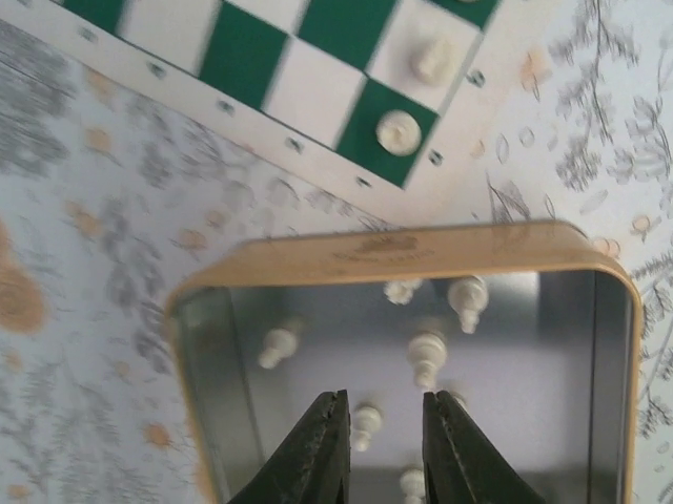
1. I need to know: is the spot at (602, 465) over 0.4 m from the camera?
No
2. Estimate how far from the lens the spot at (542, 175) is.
0.195 m
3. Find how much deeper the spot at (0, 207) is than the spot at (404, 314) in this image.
0.044 m
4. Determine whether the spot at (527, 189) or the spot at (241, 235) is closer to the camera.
The spot at (527, 189)
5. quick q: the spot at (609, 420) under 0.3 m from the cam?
Yes
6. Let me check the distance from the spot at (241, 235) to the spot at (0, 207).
0.144 m
